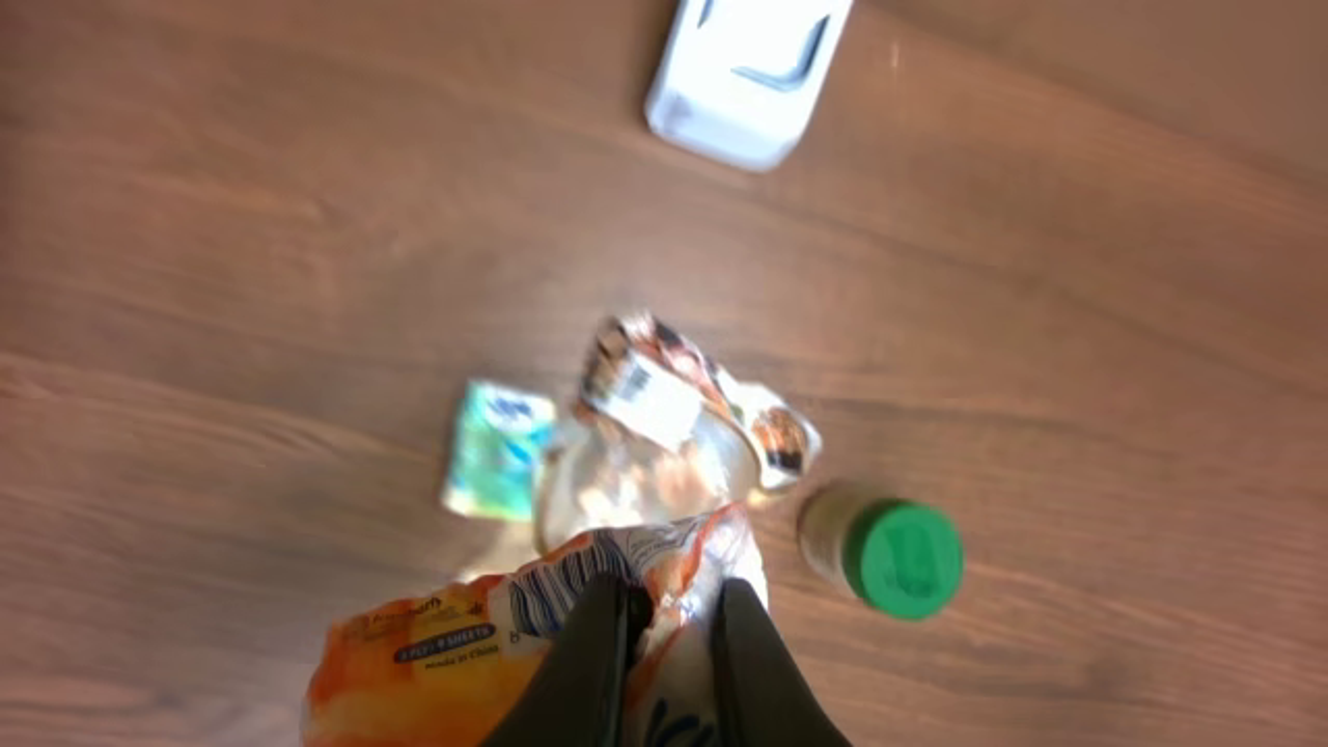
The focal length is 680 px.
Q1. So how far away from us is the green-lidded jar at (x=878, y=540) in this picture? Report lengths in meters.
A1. 0.376

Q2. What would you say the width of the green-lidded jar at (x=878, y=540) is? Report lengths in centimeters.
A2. 5.8

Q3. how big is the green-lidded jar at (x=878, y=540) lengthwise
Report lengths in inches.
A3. 4.2

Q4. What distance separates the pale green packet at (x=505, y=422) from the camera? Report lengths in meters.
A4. 0.382

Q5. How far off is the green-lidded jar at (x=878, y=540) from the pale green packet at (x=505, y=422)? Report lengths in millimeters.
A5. 220

